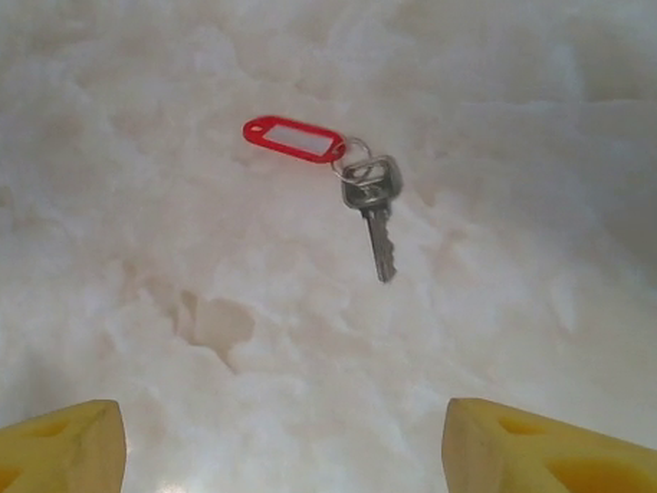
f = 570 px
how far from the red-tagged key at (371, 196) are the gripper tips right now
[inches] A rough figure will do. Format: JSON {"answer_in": 6}
